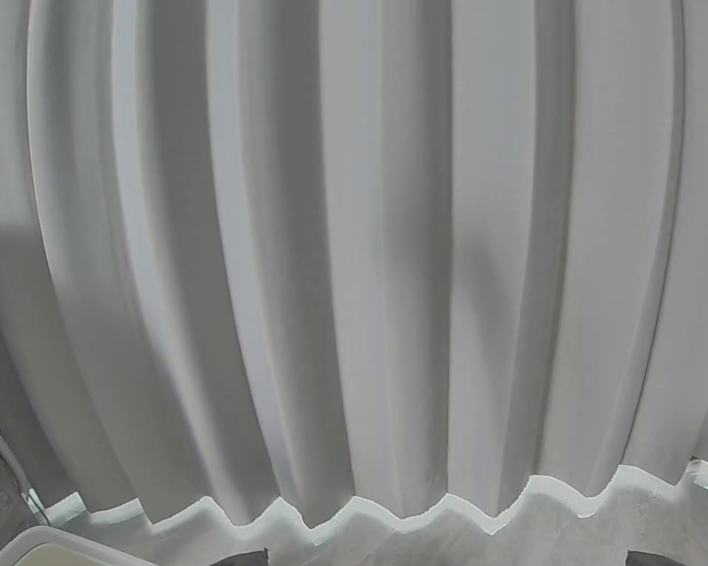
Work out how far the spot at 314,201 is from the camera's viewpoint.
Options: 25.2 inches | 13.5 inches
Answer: 25.2 inches
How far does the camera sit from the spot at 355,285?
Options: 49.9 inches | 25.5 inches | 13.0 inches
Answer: 25.5 inches
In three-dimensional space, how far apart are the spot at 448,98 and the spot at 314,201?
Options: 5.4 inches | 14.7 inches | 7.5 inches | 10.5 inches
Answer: 10.5 inches
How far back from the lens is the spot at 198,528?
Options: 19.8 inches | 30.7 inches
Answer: 30.7 inches
